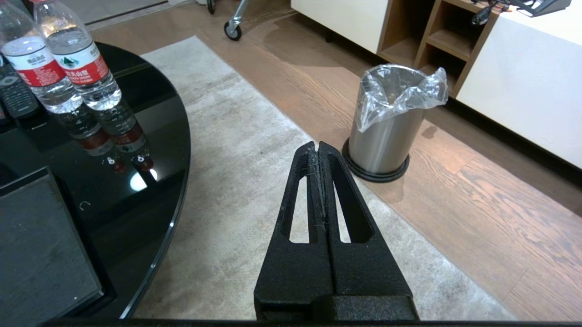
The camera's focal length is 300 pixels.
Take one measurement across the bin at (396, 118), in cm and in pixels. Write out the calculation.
Real size ≈ 35.7 cm
Edges: (380, 181), (410, 68)
Size in the image = √((410 − 380)² + (181 − 68)²) = 117 px
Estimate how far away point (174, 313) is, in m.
0.701
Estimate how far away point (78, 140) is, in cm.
44.2
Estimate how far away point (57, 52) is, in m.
0.425
